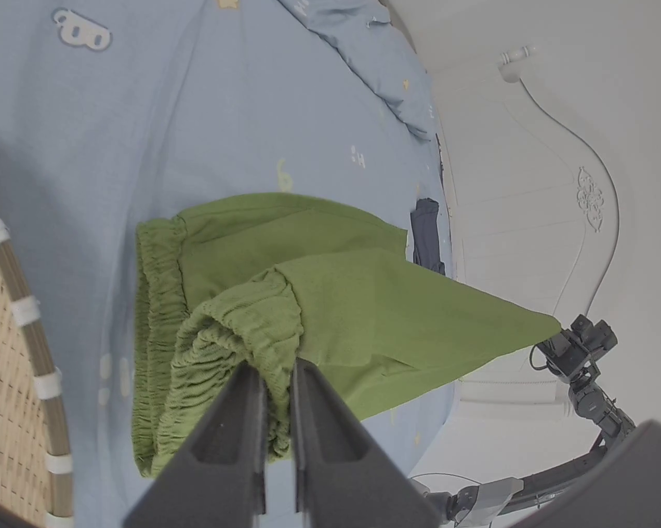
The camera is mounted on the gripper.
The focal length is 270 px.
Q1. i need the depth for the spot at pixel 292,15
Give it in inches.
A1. That's 12.9 inches.

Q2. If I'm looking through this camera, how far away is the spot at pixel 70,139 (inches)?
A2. 4.3 inches or so.

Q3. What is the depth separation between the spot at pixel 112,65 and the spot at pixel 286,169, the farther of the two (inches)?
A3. Just about 6.3 inches.

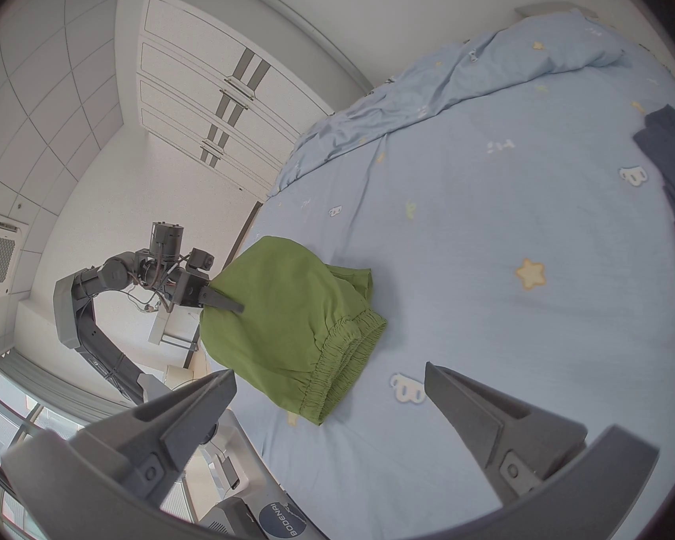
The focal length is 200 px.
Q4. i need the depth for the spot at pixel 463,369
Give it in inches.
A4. That's 7.8 inches.

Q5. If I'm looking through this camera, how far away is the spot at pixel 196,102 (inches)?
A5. 43.1 inches or so.

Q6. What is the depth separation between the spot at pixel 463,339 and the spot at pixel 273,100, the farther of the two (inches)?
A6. Just about 33.0 inches.

